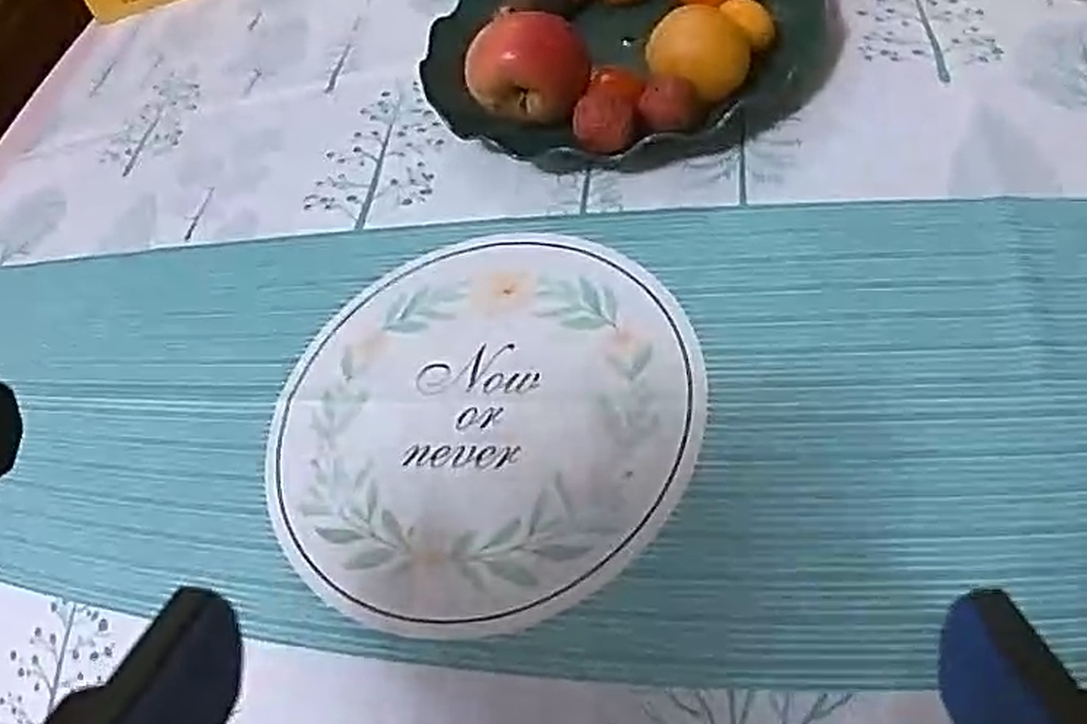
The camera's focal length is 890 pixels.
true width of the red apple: 66 mm
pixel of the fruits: (694,54)
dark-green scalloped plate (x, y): (807,37)
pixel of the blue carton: No blue carton visible
